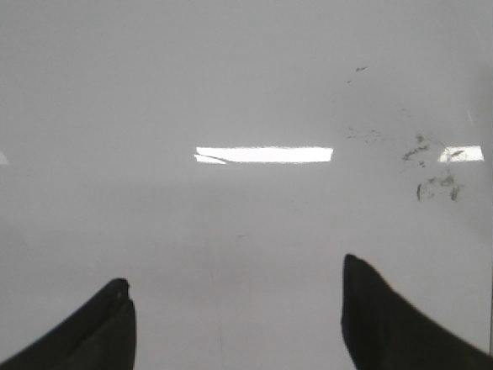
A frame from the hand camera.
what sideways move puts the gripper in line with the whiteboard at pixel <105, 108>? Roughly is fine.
left: 5in

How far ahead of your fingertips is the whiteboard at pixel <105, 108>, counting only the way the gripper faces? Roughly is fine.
about 11in

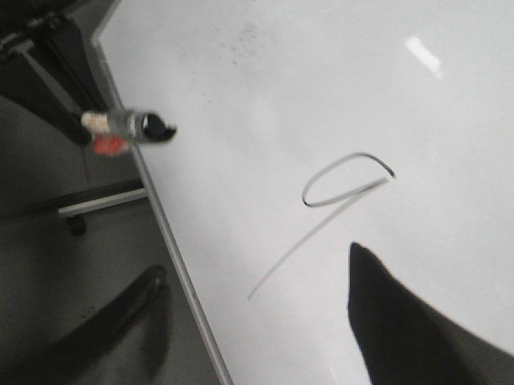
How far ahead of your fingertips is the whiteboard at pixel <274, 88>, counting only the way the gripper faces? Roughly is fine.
about 15in

